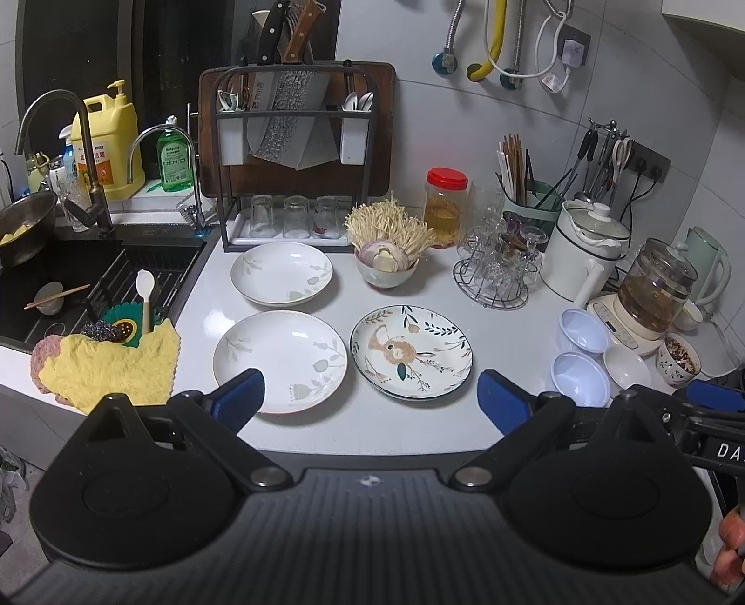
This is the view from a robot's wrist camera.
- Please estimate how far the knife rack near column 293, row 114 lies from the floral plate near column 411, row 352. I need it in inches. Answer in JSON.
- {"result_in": 17.6}
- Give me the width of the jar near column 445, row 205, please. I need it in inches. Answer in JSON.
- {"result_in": 4.1}
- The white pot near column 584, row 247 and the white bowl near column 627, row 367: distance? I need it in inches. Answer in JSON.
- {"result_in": 10.3}
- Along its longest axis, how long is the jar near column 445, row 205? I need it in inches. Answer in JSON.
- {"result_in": 7.2}
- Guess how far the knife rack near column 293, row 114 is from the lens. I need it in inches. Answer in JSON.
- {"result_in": 21.2}
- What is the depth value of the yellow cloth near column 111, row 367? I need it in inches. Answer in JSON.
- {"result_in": 16.4}
